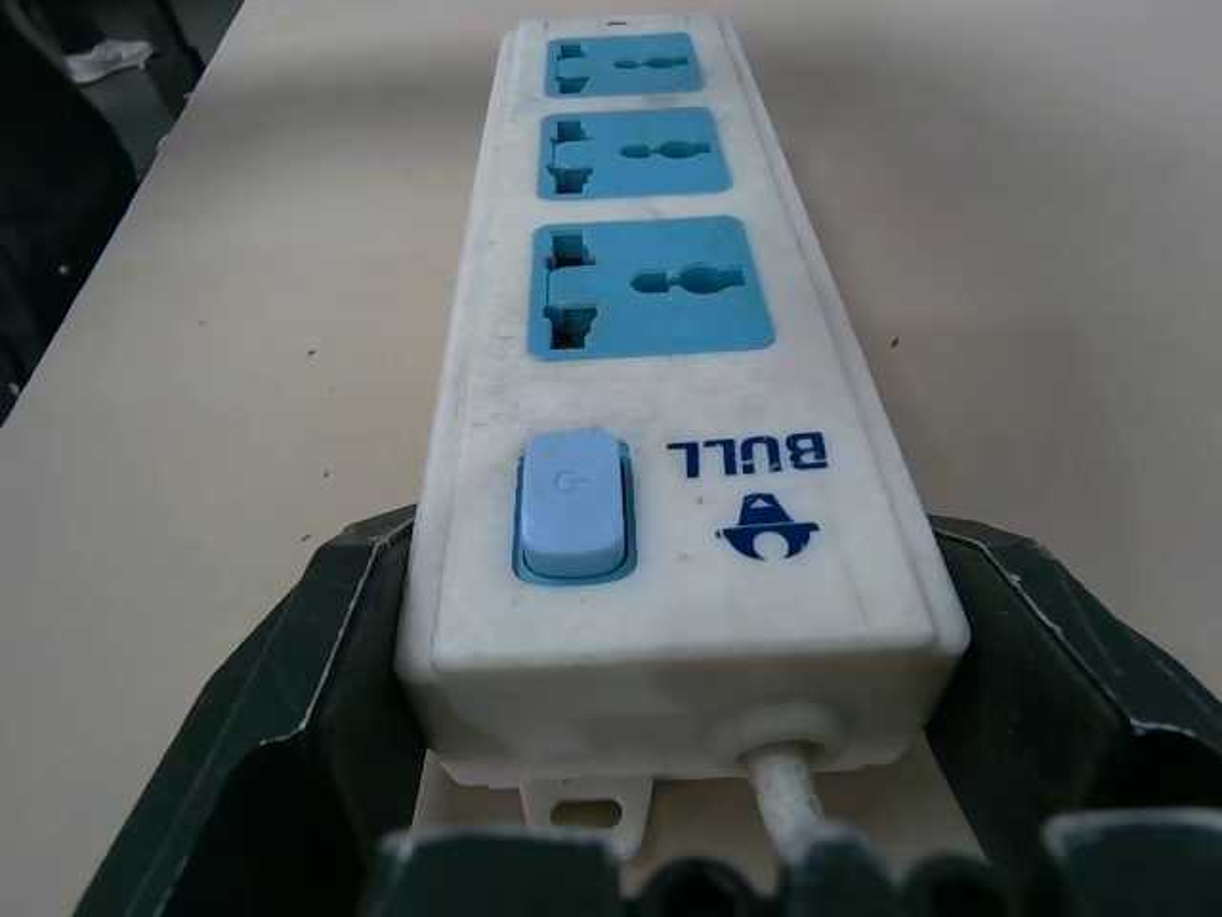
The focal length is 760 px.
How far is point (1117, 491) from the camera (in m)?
0.120
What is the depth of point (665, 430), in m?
0.086
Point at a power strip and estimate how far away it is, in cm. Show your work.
Position in the image: (650, 365)
Opposite edges: (418, 506), (854, 335)
Size in the image = sqrt((854 - 418)**2 + (506 - 335)**2) = 468 px
True size ~ 5.8 cm
Distance = focal length * true size / size in the image = 760 * 5.8 / 468 = 9.4 cm
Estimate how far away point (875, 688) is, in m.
0.072
